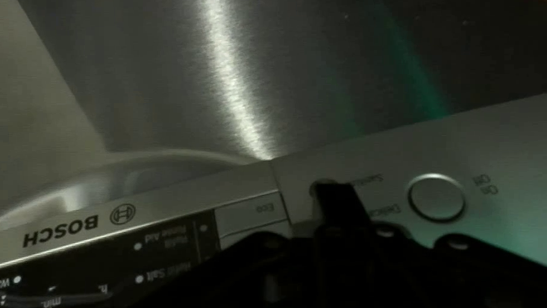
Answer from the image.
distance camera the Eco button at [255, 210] 0.180 meters
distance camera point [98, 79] 0.322 meters
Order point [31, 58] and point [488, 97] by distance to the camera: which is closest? Point [488, 97]
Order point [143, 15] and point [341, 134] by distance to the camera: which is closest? Point [341, 134]
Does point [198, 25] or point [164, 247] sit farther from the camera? Point [198, 25]
